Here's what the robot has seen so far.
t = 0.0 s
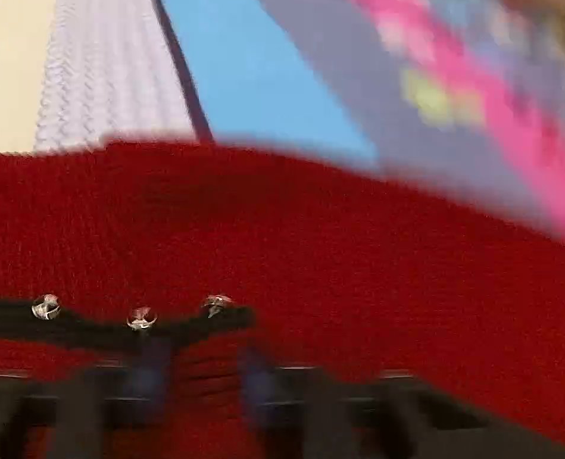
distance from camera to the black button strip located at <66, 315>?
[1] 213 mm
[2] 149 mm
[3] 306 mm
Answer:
[2] 149 mm
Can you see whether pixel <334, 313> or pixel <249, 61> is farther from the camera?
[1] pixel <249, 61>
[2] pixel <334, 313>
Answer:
[1] pixel <249, 61>
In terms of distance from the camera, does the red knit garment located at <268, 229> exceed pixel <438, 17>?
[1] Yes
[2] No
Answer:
[2] No
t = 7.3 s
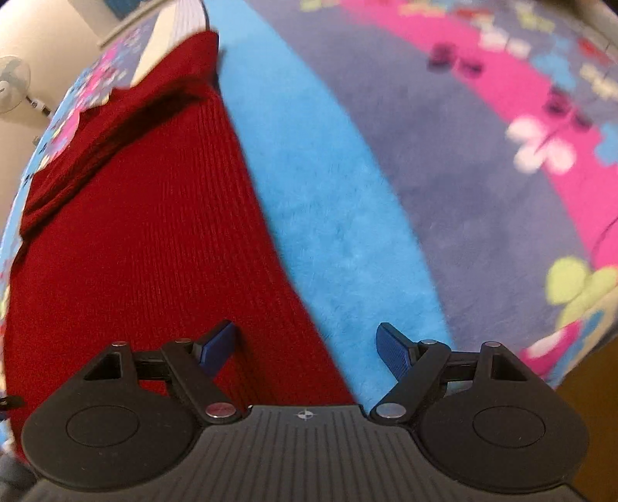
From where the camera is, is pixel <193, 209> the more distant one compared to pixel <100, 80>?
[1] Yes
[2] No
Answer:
[2] No
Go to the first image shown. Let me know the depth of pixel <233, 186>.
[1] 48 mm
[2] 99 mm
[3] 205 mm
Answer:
[3] 205 mm
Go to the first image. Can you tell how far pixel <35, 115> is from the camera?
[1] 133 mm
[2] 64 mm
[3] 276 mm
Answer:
[3] 276 mm
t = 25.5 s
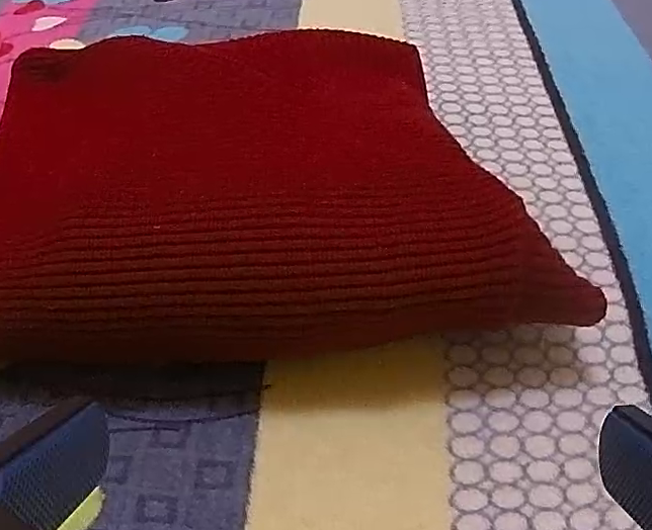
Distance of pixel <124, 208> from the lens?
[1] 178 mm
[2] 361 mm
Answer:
[2] 361 mm
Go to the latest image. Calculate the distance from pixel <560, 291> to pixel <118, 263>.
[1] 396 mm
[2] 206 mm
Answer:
[2] 206 mm
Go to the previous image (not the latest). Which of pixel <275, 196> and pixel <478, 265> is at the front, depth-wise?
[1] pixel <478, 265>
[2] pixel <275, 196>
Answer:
[1] pixel <478, 265>
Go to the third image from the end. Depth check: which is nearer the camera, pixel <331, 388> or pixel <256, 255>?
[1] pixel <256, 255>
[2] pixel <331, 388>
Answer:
[2] pixel <331, 388>
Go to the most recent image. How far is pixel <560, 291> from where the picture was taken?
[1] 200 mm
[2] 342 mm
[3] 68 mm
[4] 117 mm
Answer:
[2] 342 mm
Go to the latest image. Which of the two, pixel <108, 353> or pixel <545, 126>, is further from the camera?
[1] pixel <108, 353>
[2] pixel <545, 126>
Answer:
[2] pixel <545, 126>
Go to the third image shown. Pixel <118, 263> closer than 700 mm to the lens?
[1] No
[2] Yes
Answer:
[2] Yes
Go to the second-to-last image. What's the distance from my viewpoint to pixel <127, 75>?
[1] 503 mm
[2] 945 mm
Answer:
[1] 503 mm
